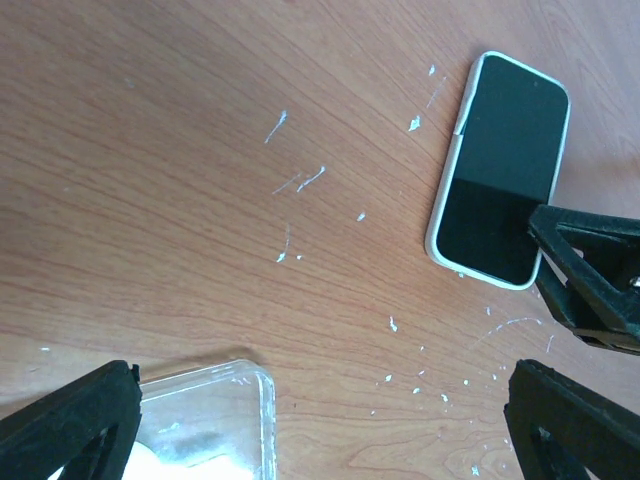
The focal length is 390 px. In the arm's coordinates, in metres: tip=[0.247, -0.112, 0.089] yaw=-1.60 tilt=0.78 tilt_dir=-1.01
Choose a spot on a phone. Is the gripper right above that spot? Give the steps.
Phone: pixel (501, 170)
Going straight down, the gripper lands at: (195, 322)
Gap right in the image: about 0.200 m
Gap up in the image: about 0.076 m
Image right, in the arm's axes = (cos(yaw), sin(yaw)) = (cos(-1.60), sin(-1.60)) = (-0.029, -1.000)
Image up, in the arm's axes = (-sin(yaw), cos(yaw)) = (1.000, -0.029)
Move = gap right * image right + gap up * image up = 0.200 * (-0.029, -1.000) + 0.076 * (1.000, -0.029) = (0.070, -0.202) m
Target = tip + move = (0.247, -0.112) + (0.070, -0.202) = (0.317, -0.314) m
Distance to move = sqrt(0.070^2 + (-0.202)^2) = 0.214 m
Lined up (within 0.02 m)? 0.214 >= 0.02, so no
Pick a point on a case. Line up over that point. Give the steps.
Case: pixel (205, 421)
Going straight down, the gripper lands at: (195, 322)
Gap right in the image: about 0.003 m
Gap up in the image: about -0.043 m
Image right, in the arm's axes = (cos(yaw), sin(yaw)) = (cos(-1.60), sin(-1.60)) = (-0.029, -1.000)
Image up, in the arm's axes = (-sin(yaw), cos(yaw)) = (1.000, -0.029)
Move = gap right * image right + gap up * image up = 0.003 * (-0.029, -1.000) + (-0.043) * (1.000, -0.029) = (-0.043, -0.002) m
Target = tip + move = (0.247, -0.112) + (-0.043, -0.002) = (0.204, -0.114) m
Distance to move = sqrt((-0.043)^2 + (-0.002)^2) = 0.043 m
Lined up already (within 0.02 m)? 0.043 >= 0.02, so no
